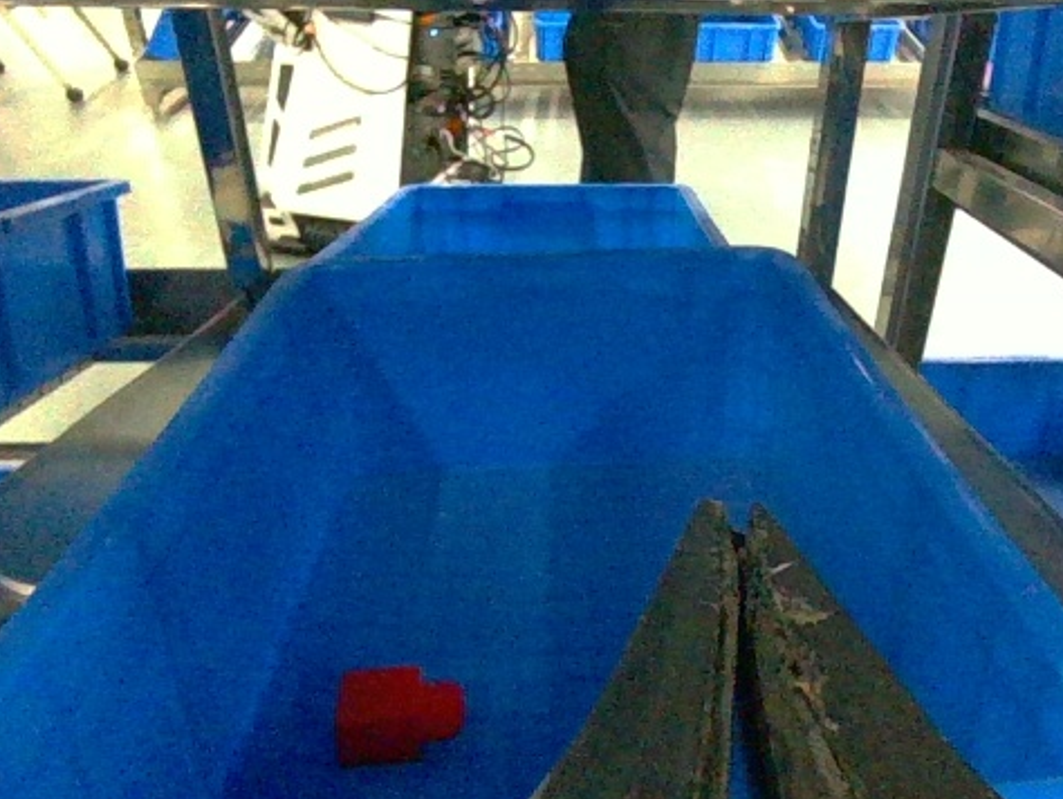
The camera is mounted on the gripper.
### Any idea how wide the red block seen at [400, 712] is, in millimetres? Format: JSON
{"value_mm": 58}

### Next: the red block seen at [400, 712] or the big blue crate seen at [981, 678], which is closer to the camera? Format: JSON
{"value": "big blue crate"}

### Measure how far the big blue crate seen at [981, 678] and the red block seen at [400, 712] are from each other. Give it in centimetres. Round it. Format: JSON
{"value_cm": 25}

